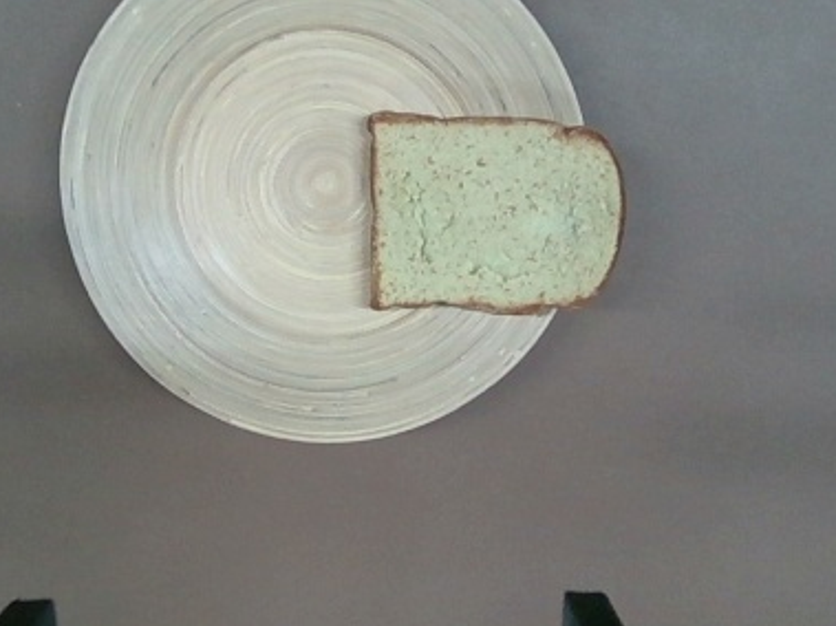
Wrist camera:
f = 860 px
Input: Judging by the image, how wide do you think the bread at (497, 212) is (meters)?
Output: Around 0.140 m, I'd say.
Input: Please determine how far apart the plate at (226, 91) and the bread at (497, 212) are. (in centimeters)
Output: It's about 17.3 cm.
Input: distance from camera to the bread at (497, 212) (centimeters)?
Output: Somewhere near 48.3 cm.
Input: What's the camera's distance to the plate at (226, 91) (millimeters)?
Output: 501 mm or so.
